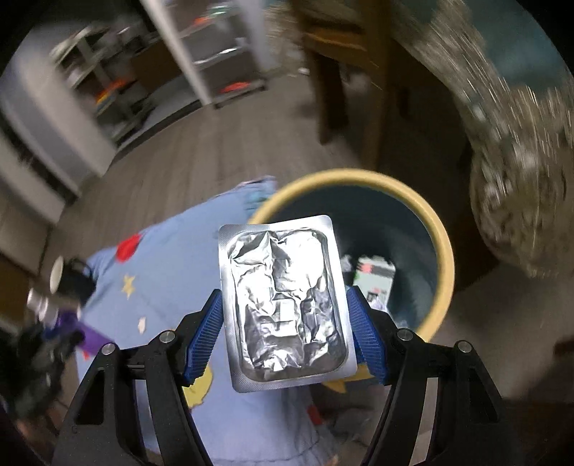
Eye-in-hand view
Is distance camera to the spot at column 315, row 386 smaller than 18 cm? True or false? False.
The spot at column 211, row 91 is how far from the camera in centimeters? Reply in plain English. Its depth is about 113.5 cm.
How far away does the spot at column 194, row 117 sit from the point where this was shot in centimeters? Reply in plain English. Depth: 119.5 cm.
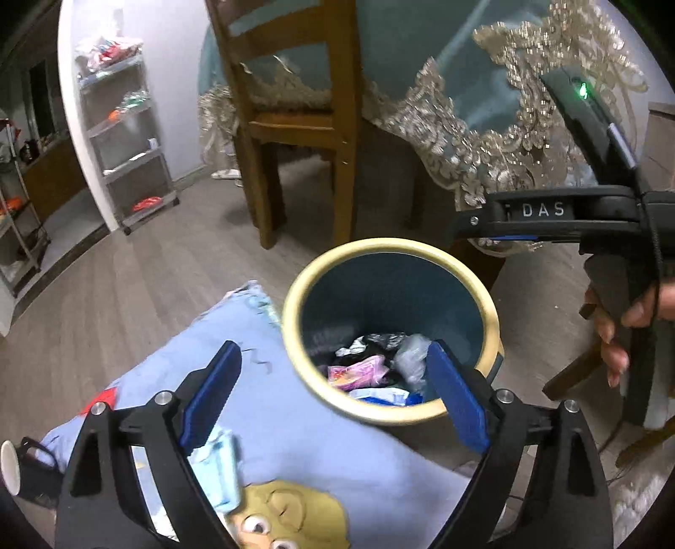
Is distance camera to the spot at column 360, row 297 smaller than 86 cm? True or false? True.
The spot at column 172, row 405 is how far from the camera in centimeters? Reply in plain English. Its depth is about 6.3 cm.
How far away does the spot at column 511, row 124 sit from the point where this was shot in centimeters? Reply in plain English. Depth: 21.0 cm.
